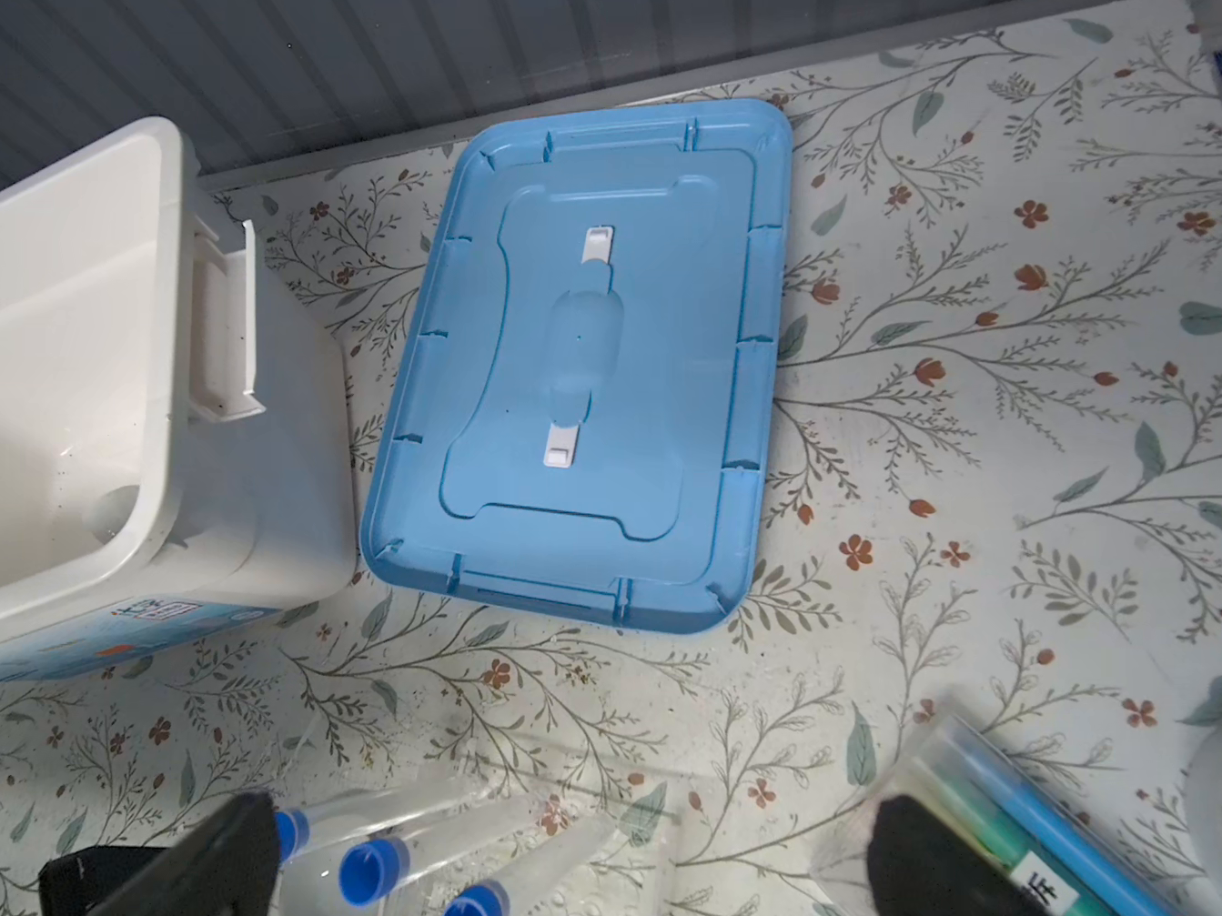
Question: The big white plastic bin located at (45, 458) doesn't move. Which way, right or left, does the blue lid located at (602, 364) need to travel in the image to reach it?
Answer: left

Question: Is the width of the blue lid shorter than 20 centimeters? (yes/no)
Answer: no

